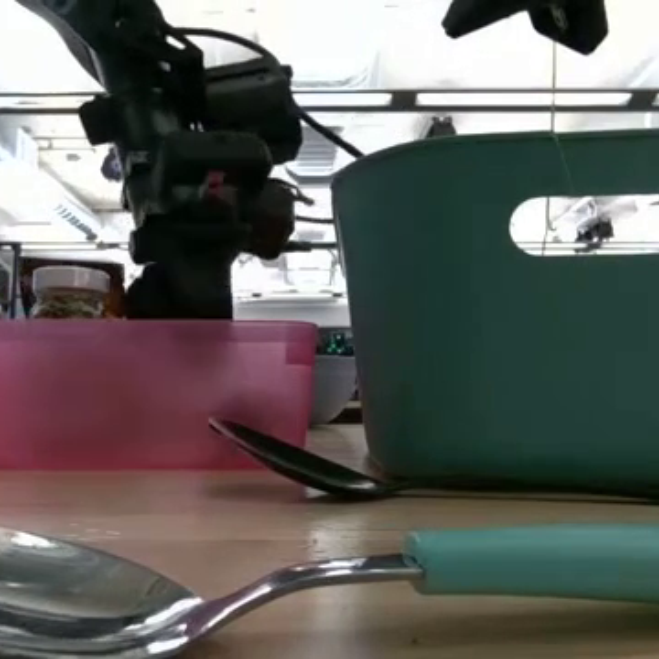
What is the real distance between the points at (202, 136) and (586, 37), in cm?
30.6
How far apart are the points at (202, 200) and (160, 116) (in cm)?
9.9
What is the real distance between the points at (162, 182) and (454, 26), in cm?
23.9
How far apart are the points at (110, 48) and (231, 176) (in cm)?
14.3
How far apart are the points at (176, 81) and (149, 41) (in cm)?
3.4
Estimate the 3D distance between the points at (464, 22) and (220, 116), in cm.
17.9
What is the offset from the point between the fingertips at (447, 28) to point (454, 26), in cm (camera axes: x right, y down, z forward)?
0.3, 0.2, -0.6
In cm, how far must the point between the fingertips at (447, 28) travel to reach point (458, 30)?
0.8
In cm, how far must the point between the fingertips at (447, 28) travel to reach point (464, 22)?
1.1
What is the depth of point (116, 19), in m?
0.402
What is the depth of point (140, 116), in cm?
40.6
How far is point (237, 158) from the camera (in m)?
0.320
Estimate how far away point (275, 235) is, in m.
0.424
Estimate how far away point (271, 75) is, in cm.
42.6
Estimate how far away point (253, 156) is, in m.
0.325
